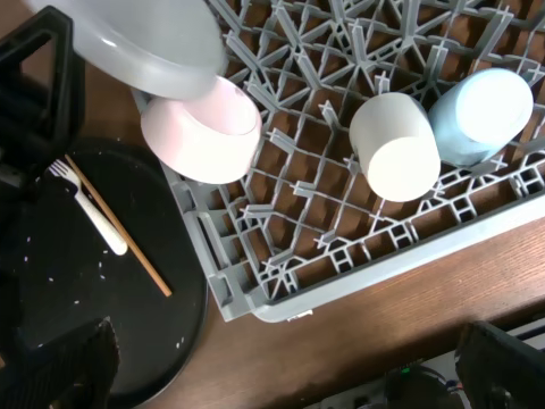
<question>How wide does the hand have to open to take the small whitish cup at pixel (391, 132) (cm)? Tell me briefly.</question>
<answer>Roughly 6 cm.</answer>
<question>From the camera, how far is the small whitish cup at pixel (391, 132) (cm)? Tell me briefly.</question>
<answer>Roughly 29 cm from the viewpoint.</answer>
